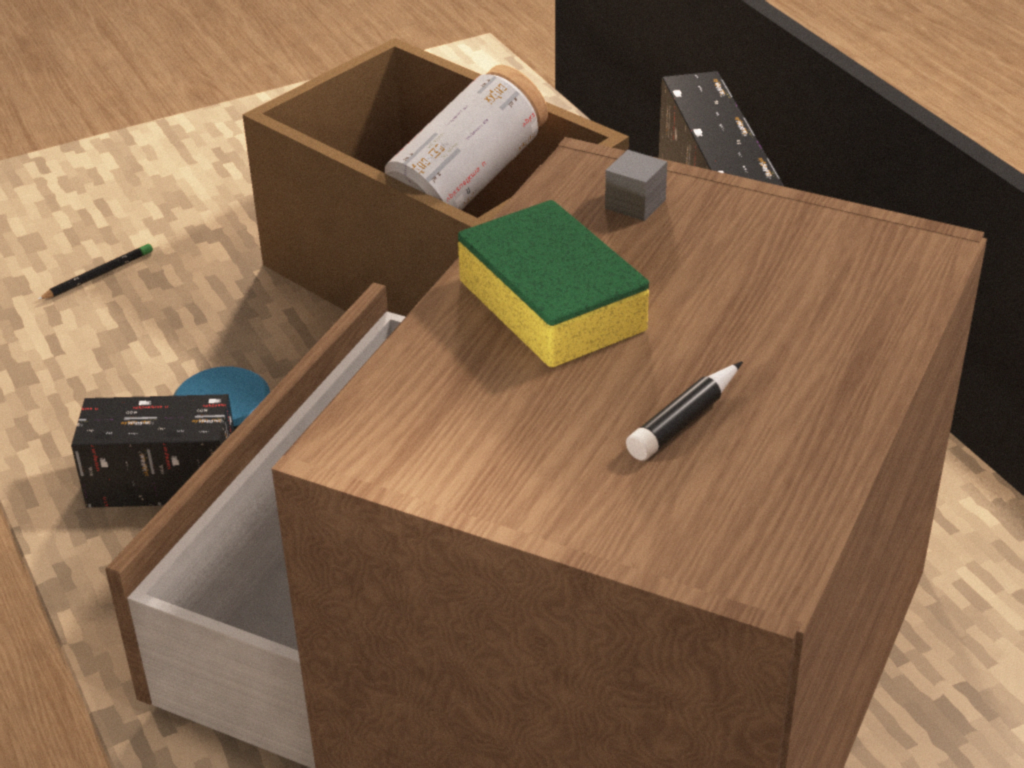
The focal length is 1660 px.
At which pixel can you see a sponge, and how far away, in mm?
(553, 282), 1011 mm

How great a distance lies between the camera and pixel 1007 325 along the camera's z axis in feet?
4.835

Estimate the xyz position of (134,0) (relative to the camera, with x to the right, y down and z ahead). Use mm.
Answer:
(-934, -949, 4110)

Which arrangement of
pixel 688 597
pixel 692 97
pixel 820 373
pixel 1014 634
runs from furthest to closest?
pixel 692 97 → pixel 1014 634 → pixel 820 373 → pixel 688 597

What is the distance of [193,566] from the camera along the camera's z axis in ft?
3.877

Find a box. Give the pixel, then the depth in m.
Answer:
(146, 445), 1.337 m

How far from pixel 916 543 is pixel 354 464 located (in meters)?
0.469

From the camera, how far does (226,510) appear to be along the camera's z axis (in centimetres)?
120.4

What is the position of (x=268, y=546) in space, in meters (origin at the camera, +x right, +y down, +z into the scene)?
(-0.187, 0.125, 1.279)

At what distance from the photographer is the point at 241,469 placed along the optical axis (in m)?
1.225

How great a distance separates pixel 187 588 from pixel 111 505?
22.4cm

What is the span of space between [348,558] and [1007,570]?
59.6 cm

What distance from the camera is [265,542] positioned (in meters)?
1.272

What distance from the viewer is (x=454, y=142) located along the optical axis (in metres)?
1.442

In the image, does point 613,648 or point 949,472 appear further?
point 949,472

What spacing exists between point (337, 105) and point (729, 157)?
418 millimetres

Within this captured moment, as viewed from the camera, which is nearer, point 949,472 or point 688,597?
point 688,597

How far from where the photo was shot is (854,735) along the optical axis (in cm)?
116.5

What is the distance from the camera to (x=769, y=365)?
1.005m
